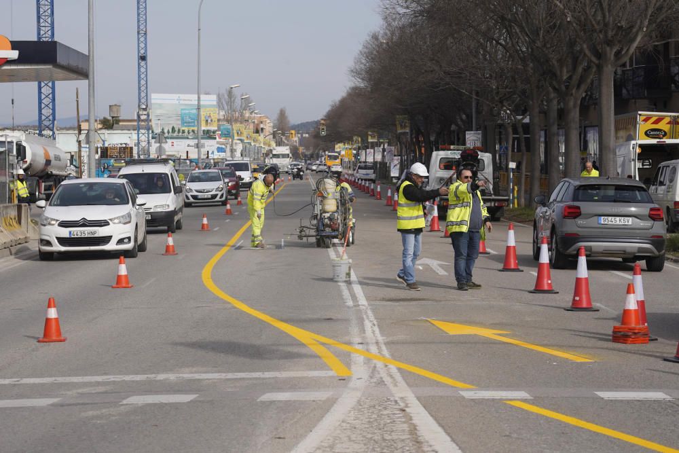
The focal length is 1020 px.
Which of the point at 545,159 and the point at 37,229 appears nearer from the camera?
the point at 37,229

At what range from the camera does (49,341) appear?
35.0ft

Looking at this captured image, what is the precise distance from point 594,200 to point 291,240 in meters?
9.01

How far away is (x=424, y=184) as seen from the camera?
34.8m

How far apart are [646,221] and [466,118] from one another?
47.7m

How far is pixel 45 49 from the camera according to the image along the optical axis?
35.4 meters

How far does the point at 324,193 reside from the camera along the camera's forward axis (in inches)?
864

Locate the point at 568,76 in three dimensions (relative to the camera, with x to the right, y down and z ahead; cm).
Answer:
(778, -509, 3447)

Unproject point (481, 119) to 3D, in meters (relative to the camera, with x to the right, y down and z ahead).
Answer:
(7.86, -5.91, 56.34)

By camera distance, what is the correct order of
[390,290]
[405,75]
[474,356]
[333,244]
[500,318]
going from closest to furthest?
[474,356], [500,318], [390,290], [333,244], [405,75]

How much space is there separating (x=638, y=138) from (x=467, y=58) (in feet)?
42.7

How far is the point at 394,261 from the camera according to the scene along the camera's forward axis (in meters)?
19.6

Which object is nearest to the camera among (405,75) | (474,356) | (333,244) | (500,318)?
(474,356)

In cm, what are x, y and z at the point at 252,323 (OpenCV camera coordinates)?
(-101, 113, 1179)

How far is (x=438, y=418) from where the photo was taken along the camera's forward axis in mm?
6953

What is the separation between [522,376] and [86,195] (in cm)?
1473

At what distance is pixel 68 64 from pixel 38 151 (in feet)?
39.1

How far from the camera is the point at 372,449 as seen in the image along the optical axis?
614cm

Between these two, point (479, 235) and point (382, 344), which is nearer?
point (382, 344)

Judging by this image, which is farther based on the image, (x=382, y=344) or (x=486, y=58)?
(x=486, y=58)

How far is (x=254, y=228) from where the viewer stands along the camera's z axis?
22266 mm

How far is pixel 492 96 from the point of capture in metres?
46.5

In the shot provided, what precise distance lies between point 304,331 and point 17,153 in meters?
36.6
